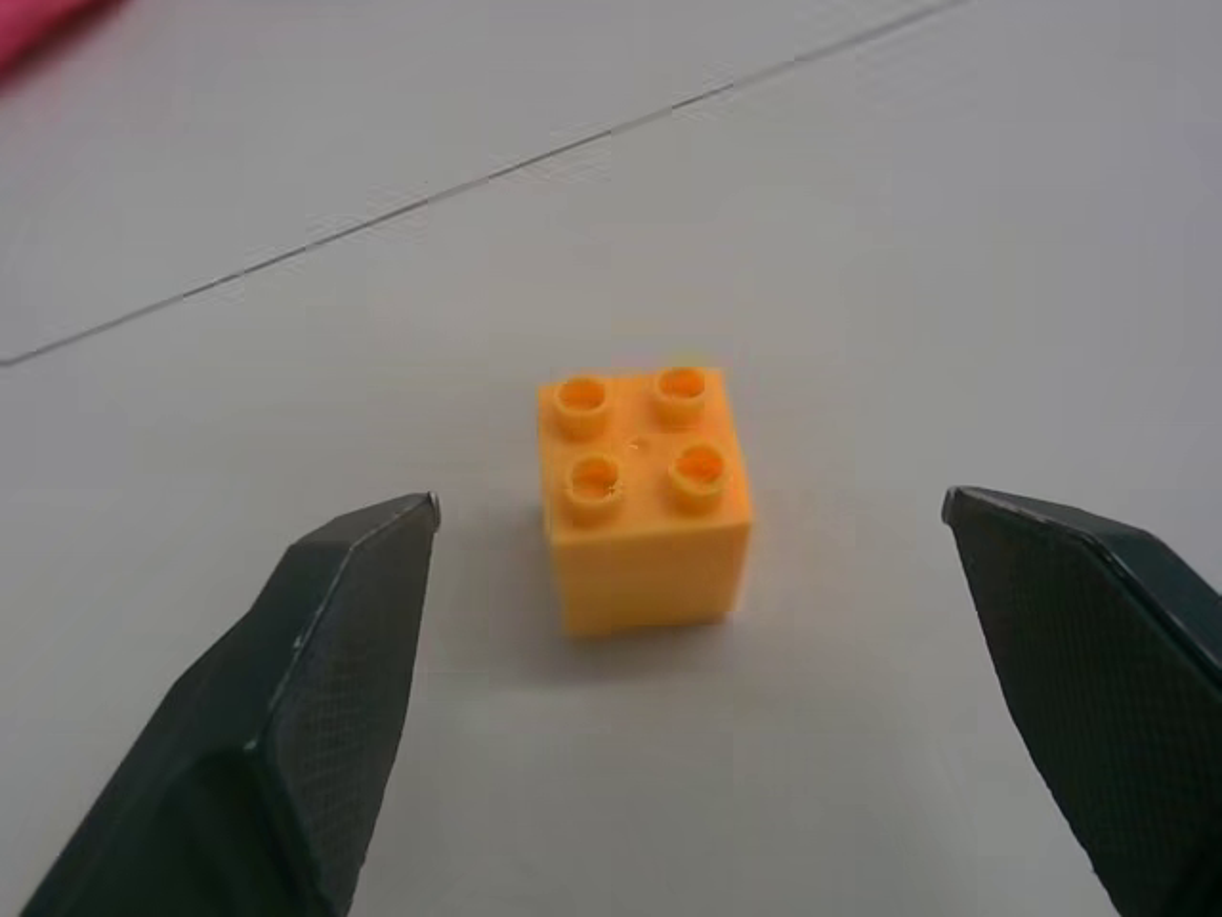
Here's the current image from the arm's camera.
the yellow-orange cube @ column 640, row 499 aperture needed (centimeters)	2.9
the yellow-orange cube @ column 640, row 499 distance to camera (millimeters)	105
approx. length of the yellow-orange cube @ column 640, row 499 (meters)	0.040
